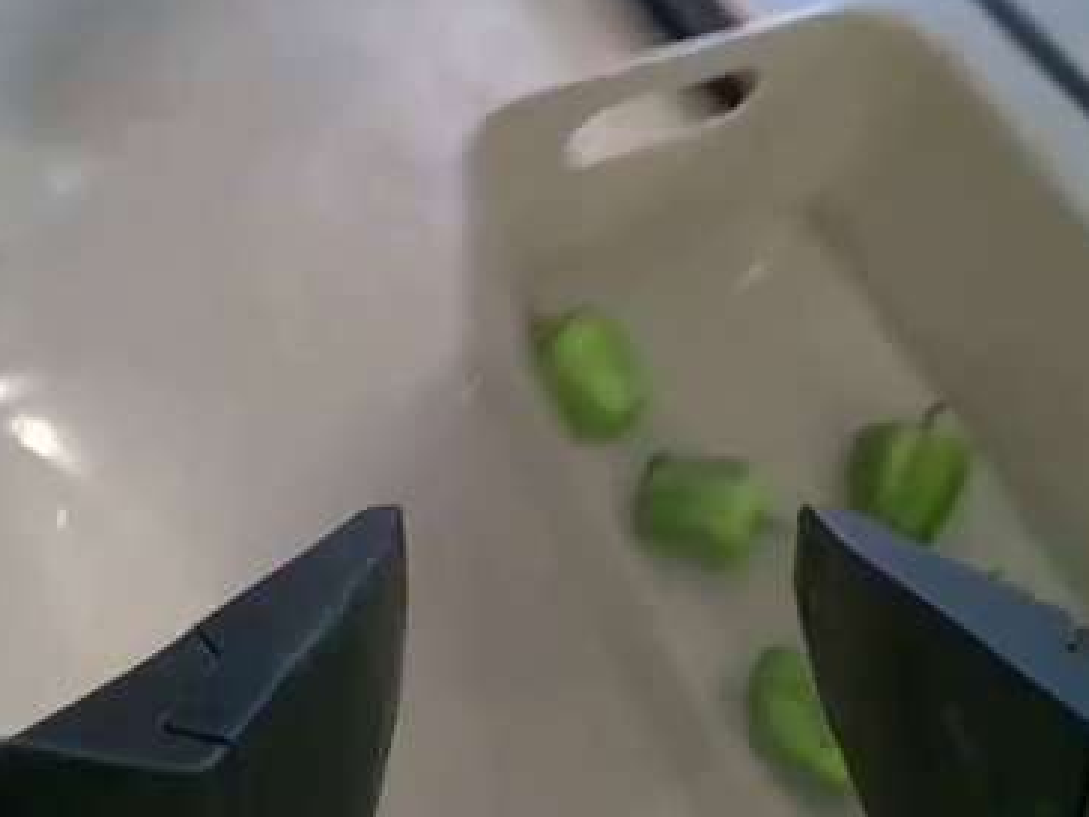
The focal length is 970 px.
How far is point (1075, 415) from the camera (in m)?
0.246
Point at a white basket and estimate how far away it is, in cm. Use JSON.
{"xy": [851, 269], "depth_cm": 30.4}
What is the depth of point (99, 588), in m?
0.242
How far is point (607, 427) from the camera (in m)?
0.259
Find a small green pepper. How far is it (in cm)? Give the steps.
Position in the image: (911, 454)
Edge pixels: (857, 437), (958, 488)
Apparent span = sqrt((958 - 857)^2 + (488 - 437)^2) = 113 px
Real span: about 2.9 cm
Distance = focal length * real span / apparent span = 970 * 2.9 / 113 = 24.9 cm
